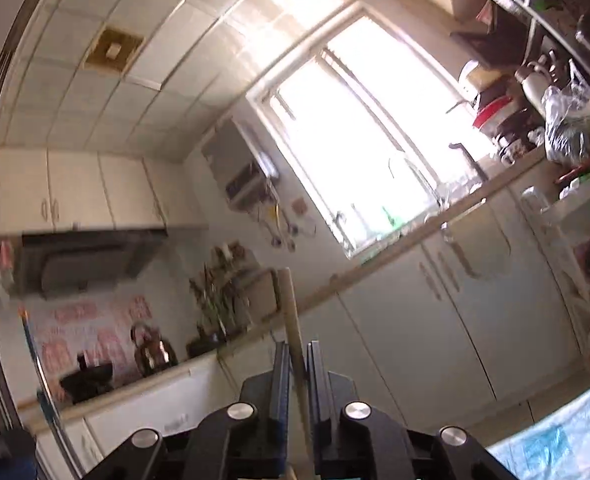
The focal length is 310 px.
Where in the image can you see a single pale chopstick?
(292, 312)

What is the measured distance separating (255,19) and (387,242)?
154.9cm

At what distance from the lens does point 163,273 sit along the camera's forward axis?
2.142m

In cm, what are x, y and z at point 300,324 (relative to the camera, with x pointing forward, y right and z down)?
(121.2, 2.2, 34.1)

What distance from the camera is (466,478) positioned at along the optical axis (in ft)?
0.147

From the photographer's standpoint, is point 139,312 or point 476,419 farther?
point 139,312

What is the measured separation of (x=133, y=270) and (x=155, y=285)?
0.259 m

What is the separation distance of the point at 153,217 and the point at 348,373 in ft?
4.876

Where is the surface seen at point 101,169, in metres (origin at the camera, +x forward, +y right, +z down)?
(1.682, -1.251, -0.494)

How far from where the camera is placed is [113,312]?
1642 millimetres

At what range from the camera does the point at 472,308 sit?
87.8 centimetres

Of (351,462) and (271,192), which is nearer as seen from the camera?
(351,462)

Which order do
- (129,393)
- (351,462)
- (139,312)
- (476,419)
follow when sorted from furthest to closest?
(139,312)
(129,393)
(476,419)
(351,462)

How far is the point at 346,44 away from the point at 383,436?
2220 millimetres

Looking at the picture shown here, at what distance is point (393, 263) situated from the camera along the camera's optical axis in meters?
1.024

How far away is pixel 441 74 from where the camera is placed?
1.434m

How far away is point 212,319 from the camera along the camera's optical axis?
6.421 ft

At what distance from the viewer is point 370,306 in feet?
3.492
